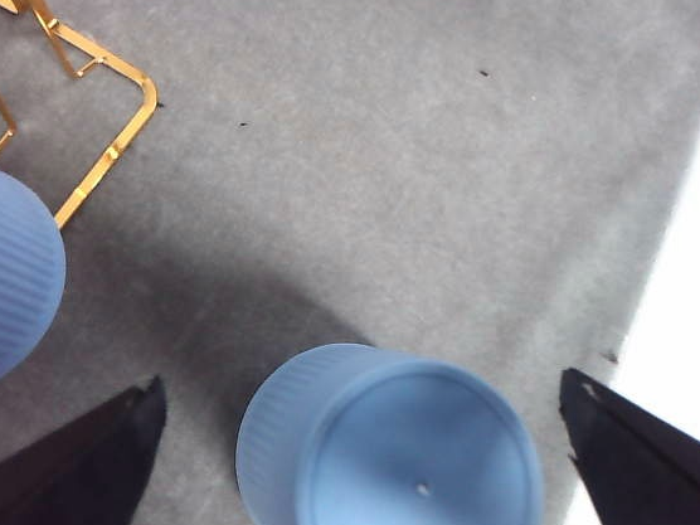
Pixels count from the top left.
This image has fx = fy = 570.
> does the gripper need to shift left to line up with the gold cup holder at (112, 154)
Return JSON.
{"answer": true}
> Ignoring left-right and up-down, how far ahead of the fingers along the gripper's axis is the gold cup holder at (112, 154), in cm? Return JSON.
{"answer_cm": 15.2}
